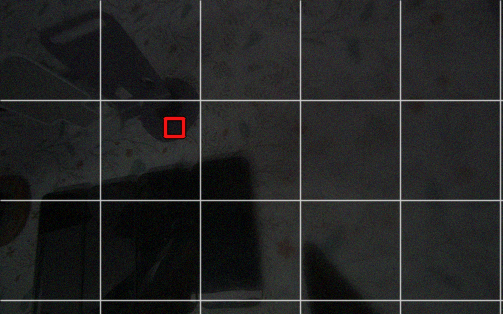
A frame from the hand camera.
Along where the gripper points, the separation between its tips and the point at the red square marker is 16 cm.
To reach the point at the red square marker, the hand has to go left.
